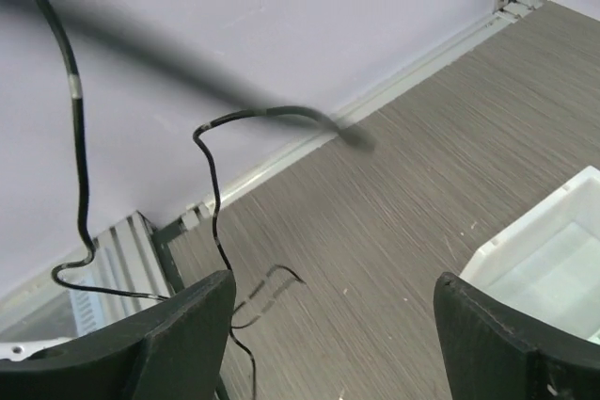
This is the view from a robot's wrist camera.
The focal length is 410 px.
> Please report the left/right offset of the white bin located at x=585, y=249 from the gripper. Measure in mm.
right 261
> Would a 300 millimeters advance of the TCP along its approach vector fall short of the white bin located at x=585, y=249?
no
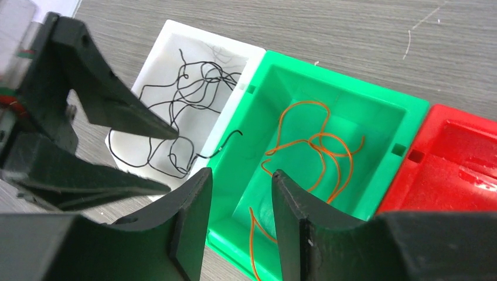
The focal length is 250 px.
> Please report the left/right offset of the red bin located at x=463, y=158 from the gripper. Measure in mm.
right 166
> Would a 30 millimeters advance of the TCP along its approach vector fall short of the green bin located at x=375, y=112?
yes
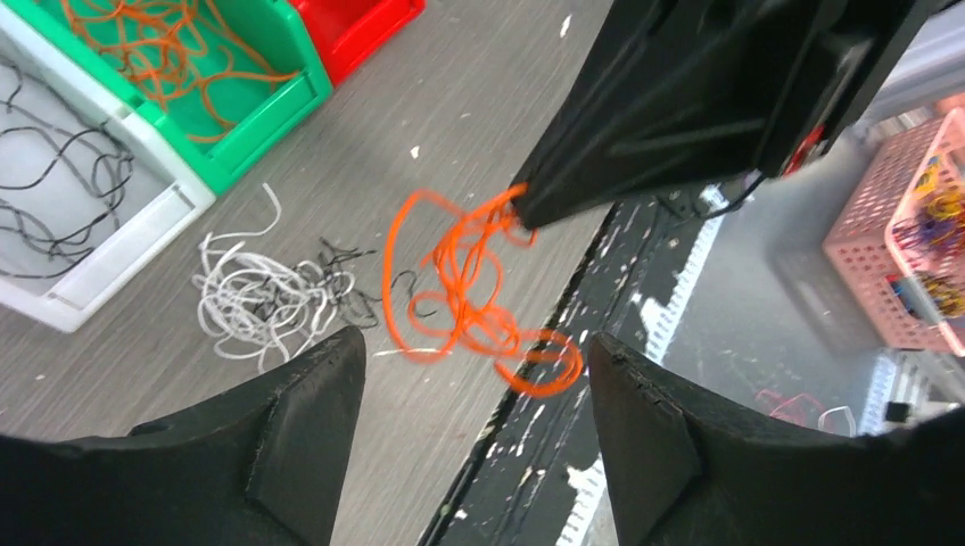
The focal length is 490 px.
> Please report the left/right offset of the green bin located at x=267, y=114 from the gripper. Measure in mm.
left 149
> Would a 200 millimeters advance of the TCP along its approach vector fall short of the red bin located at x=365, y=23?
yes
